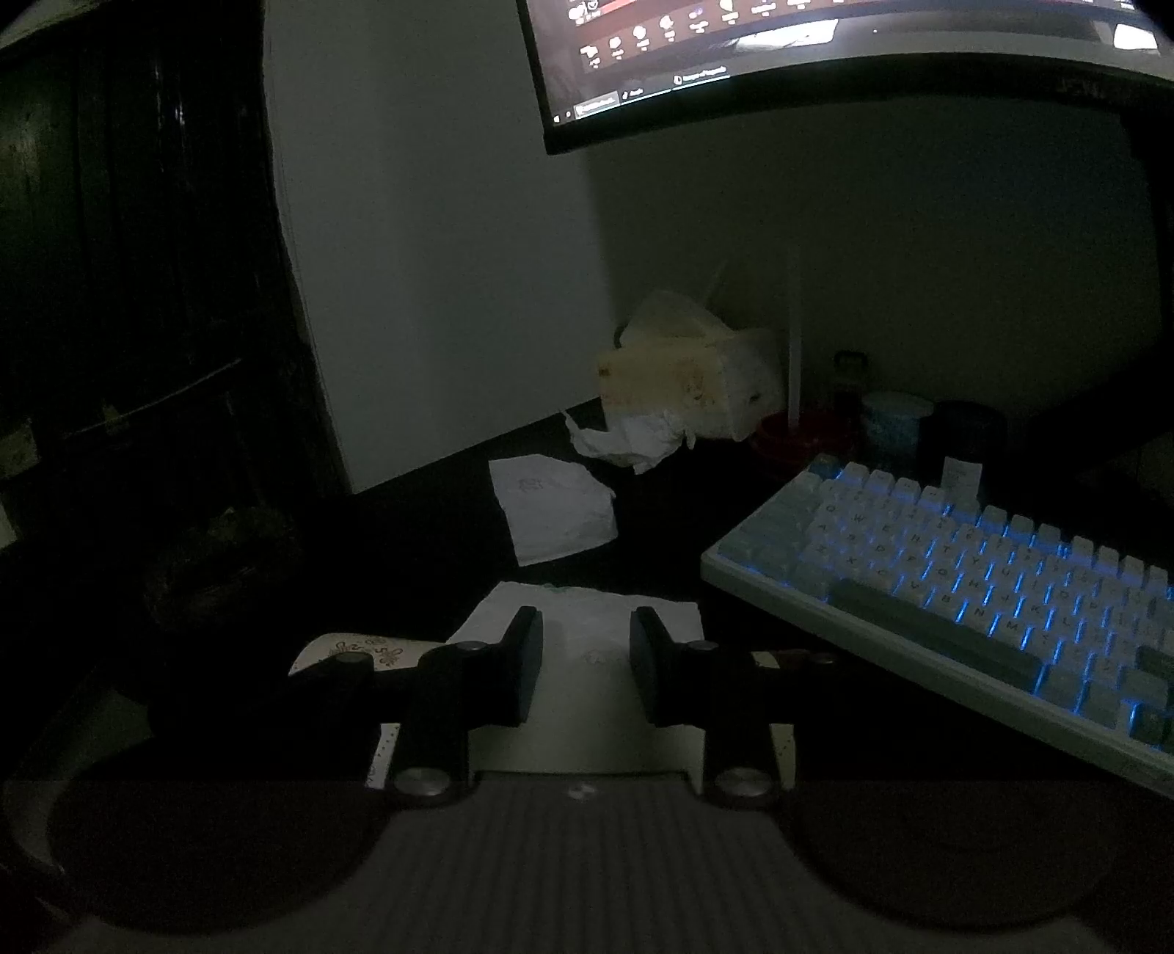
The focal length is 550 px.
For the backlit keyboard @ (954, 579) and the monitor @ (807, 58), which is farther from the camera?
the backlit keyboard
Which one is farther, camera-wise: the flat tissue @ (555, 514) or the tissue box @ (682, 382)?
the tissue box
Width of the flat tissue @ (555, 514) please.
72 millimetres
